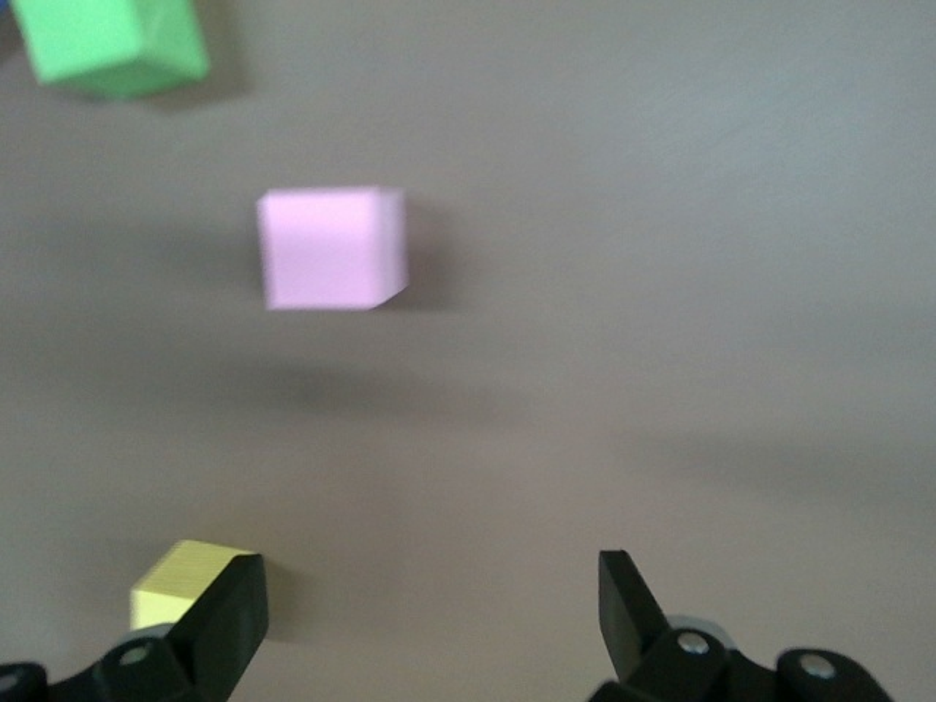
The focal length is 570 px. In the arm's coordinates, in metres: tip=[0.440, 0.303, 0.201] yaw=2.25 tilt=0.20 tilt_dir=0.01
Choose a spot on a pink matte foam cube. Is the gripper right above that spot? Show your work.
Pink matte foam cube: pixel (332, 244)
Where the gripper would land: (490, 361)
Error right in the image ≈ -0.070 m
Error up in the image ≈ 0.079 m
Image right, in the arm's axes = (cos(yaw), sin(yaw)) = (cos(2.25), sin(2.25)) = (-0.628, 0.778)
Image up, in the arm's axes = (-sin(yaw), cos(yaw)) = (-0.778, -0.628)
Move = error right × image right + error up × image up = -0.070 × (-0.628, 0.778) + 0.079 × (-0.778, -0.628) = (-0.018, -0.104) m
Goal = tip + move = (0.440, 0.303) + (-0.018, -0.104) = (0.422, 0.199) m
Length of the move = √((-0.018)² + (-0.104)²) = 0.106 m
Lined up (within 0.02 m)? 0.106 ≥ 0.02, so no
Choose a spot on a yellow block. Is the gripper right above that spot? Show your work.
Yellow block: pixel (183, 574)
Where the gripper would land: (490, 361)
Error right in the image ≈ -0.201 m
Error up in the image ≈ -0.139 m
Image right, in the arm's axes = (cos(yaw), sin(yaw)) = (cos(2.25), sin(2.25)) = (-0.628, 0.778)
Image up, in the arm's axes = (-sin(yaw), cos(yaw)) = (-0.778, -0.628)
Move = error right × image right + error up × image up = -0.201 × (-0.628, 0.778) + (-0.139) × (-0.778, -0.628) = (0.234, -0.069) m
Goal = tip + move = (0.440, 0.303) + (0.234, -0.069) = (0.674, 0.234) m
Length of the move = √(0.234² + (-0.069)²) = 0.244 m
Lined up (within 0.02 m)? 0.244 ≥ 0.02, so no
